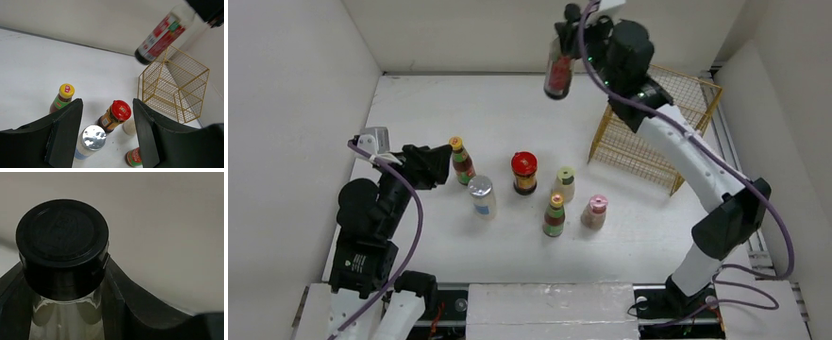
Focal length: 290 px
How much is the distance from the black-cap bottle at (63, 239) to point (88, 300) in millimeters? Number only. 30
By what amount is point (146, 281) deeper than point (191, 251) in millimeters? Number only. 108
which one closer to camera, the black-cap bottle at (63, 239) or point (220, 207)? black-cap bottle at (63, 239)
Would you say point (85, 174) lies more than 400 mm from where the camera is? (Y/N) Y
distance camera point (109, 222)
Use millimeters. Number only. 564
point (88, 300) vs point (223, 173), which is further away point (223, 173)
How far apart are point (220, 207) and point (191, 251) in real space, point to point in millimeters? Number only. 110
